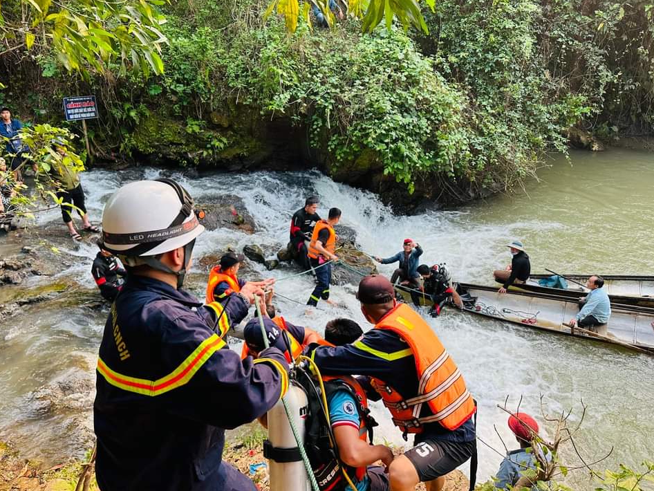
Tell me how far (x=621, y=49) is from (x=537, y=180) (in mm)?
6172

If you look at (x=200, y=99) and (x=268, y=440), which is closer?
(x=268, y=440)

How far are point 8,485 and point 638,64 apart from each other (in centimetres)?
2087

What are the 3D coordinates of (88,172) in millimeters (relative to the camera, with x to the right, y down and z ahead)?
(-6293, -1920, 11766)

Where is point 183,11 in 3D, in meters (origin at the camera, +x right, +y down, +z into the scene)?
(-4.48, -7.29, 13.97)

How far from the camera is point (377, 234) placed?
1239cm

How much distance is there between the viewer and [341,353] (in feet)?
8.43

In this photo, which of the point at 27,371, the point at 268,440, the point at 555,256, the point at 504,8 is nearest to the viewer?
the point at 268,440

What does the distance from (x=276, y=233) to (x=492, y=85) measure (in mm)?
8040

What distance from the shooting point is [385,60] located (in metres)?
12.1

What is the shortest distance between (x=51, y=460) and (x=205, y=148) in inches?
379

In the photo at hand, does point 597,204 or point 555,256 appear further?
point 597,204

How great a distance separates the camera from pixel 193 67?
12232mm

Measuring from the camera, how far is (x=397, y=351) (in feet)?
8.42

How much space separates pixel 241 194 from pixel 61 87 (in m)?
5.43

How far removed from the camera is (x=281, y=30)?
12.5m

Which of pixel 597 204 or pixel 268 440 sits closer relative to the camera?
pixel 268 440

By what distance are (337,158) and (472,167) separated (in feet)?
12.6

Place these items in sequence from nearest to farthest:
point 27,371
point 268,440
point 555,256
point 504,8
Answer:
point 268,440 < point 27,371 < point 555,256 < point 504,8

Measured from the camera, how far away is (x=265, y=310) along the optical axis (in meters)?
3.39

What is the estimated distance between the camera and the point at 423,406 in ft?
8.71

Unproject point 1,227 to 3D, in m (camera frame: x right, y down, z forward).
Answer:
(-6.64, -0.36, 9.08)

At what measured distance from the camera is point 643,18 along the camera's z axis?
15.7 m
